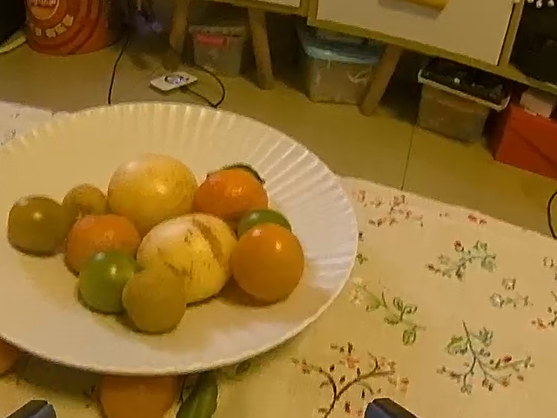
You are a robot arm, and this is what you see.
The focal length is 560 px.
Imagine arms parked at each side of the frame. Which arm, left or right, would need to stretch more to reach the small pale yellow fruit located at x=154, y=189? Right.
If this photo were flipped top-to-bottom, on which side would the floral cloth located at x=479, y=322 appear, right or left? Right.
In a 1x2 grid whose cells are indexed by decreasing x, which cell contains the small pale yellow fruit located at x=154, y=189, column 1 or column 0? Column 1.
Which direction of camera yaw, right or left, would take the floral cloth located at x=479, y=322 farther from the middle of the image? Left.
